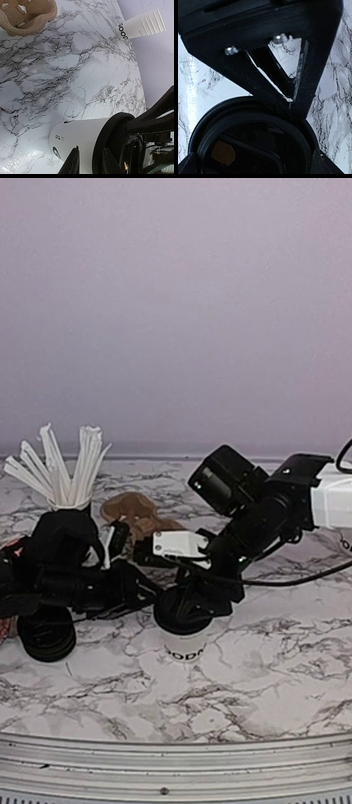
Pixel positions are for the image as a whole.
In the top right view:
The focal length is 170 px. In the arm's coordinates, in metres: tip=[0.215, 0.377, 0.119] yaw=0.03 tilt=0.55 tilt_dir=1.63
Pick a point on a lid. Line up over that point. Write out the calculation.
Lid: at (252, 156)
Where the gripper would land: (254, 158)
Error right in the picture ≈ -0.002 m
Error up in the picture ≈ 0.001 m
Picture right, in the arm's axes = (cos(yaw), sin(yaw)) = (cos(0.03), sin(0.03)) = (1.000, 0.030)
Picture up, in the arm's axes = (-sin(yaw), cos(yaw)) = (-0.030, 1.000)
Move = error right × picture right + error up × picture up = -0.002 × (1.000, 0.030) + 0.001 × (-0.030, 1.000) = (-0.002, 0.001) m
Goal = tip + move = (0.215, 0.377) + (-0.002, 0.001) = (0.213, 0.378) m
Length of the move = √((-0.002)² + 0.001²) = 0.002 m
Lined up before moving (within 0.02 m)? 0.002 < 0.02, so yes
